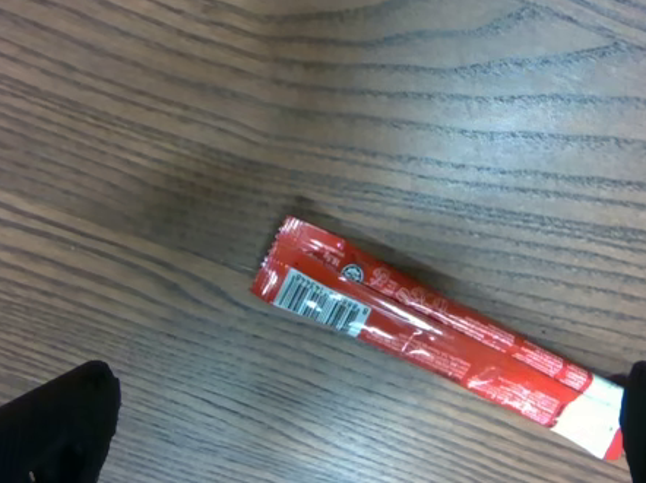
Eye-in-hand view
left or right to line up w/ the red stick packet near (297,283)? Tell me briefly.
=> Looks like left.
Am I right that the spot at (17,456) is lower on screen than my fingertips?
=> Yes.
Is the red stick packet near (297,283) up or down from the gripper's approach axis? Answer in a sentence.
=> It's down in the gripper's frame.
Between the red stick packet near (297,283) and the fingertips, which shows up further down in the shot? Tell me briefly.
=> In the shot, the fingertips appear further down.
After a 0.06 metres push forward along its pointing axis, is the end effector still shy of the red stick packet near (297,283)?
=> yes
